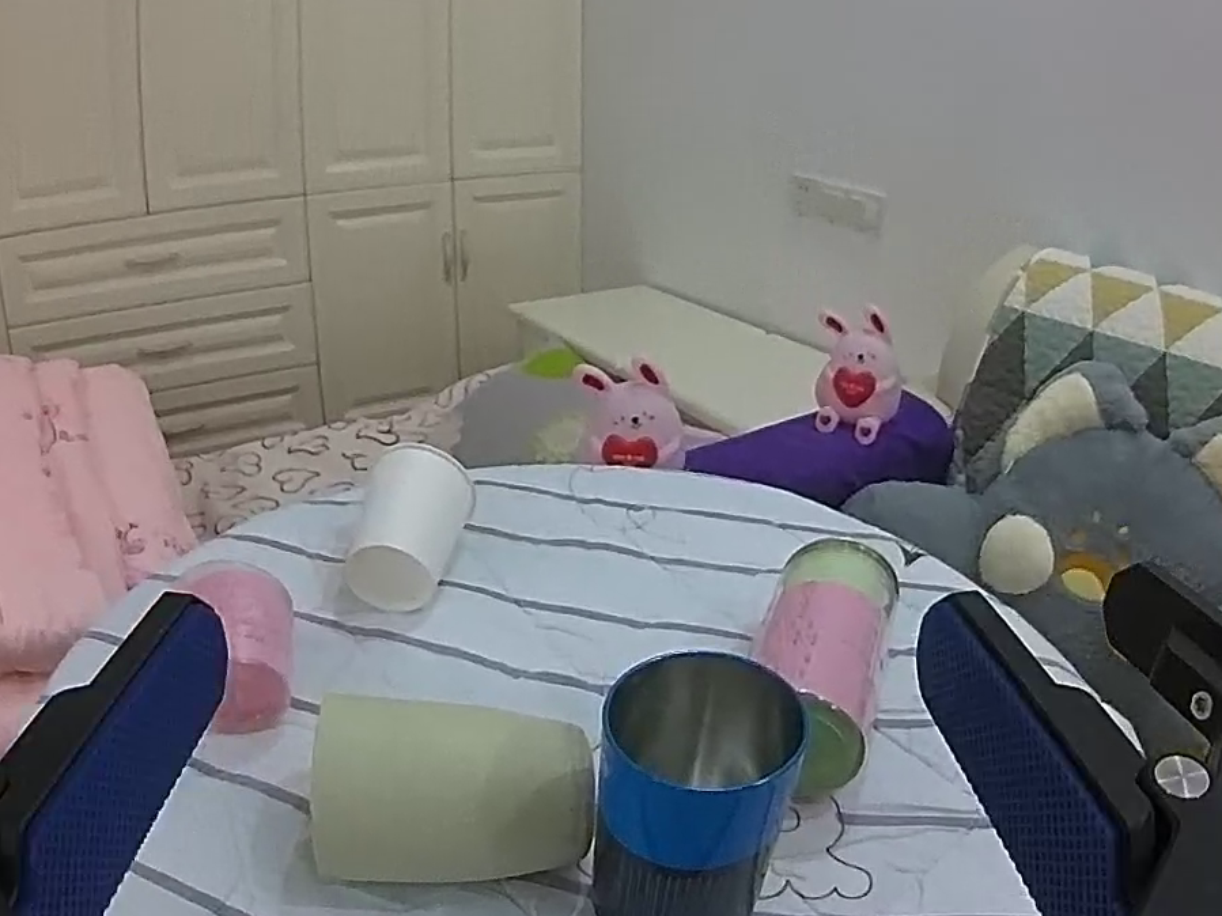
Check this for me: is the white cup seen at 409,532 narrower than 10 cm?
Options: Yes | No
Yes
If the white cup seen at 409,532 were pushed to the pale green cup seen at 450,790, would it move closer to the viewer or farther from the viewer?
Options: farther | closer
closer
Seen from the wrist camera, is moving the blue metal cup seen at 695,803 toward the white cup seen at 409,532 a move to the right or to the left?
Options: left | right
left
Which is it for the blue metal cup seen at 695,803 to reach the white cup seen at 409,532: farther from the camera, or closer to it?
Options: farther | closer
farther
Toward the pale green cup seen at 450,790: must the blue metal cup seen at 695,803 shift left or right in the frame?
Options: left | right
left
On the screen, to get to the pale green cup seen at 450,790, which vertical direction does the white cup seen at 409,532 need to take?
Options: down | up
down
